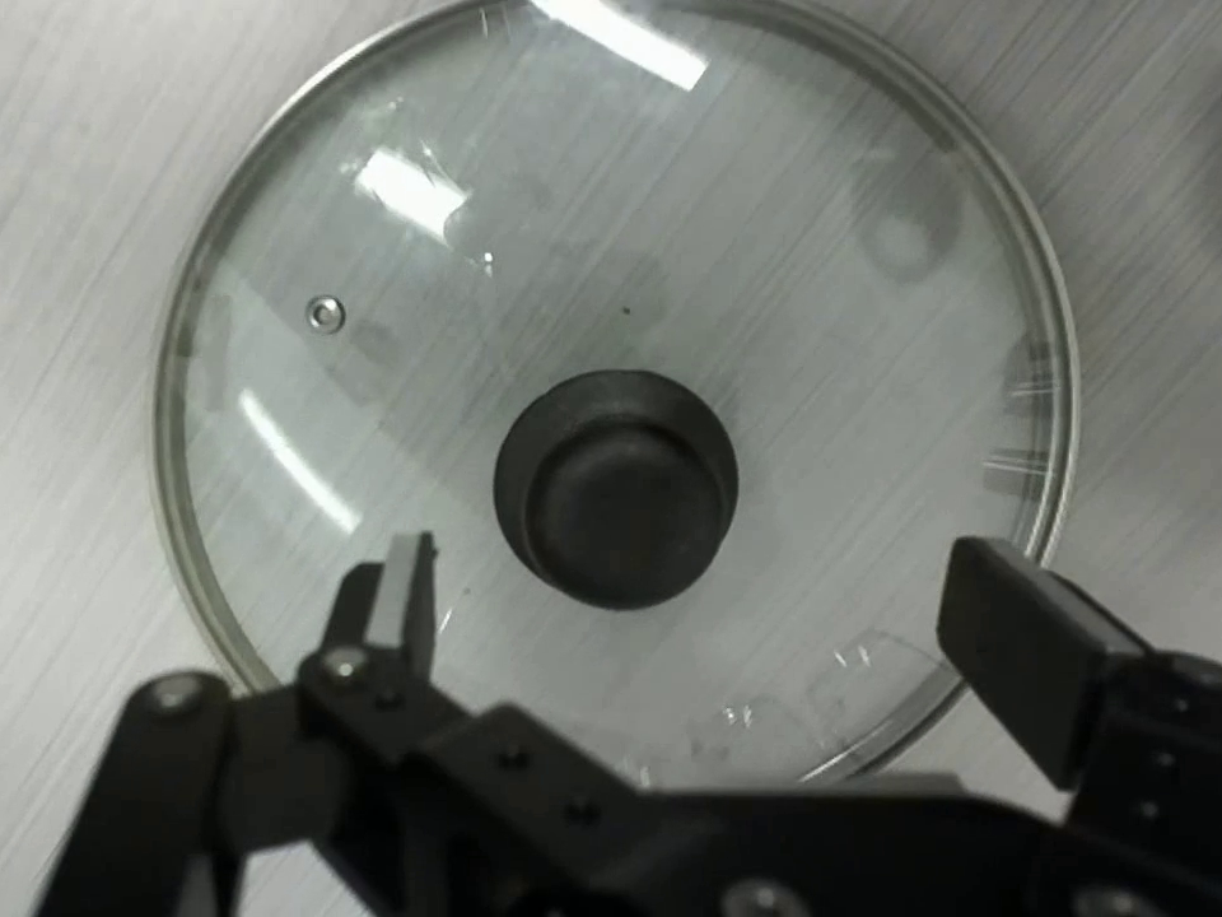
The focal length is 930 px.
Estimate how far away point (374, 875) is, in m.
0.11
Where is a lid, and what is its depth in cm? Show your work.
Pixel: (618, 313)
Edges: (157, 385), (1075, 398)
Apparent size = √((1075 - 157)² + (398 - 385)²) = 918 px
Physical size ≈ 25.5 cm
Depth = focal length · physical size / apparent size = 930 · 25.5 / 918 = 25.8 cm
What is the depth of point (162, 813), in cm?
9.2
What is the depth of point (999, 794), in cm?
30.0
